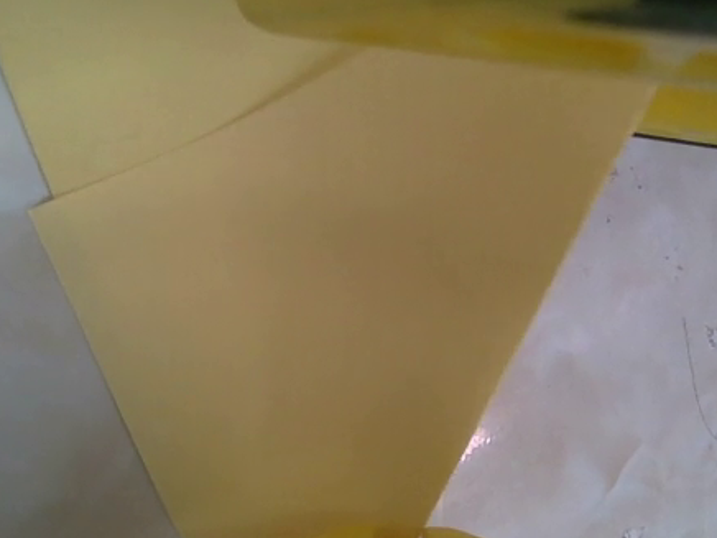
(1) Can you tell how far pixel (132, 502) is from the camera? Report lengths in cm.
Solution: approx. 9.2 centimetres
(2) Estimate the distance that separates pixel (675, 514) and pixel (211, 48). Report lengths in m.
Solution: approx. 0.138 metres
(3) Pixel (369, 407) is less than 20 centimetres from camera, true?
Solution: yes
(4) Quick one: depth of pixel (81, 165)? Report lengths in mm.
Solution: approx. 95 millimetres
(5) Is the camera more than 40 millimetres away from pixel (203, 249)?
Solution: yes
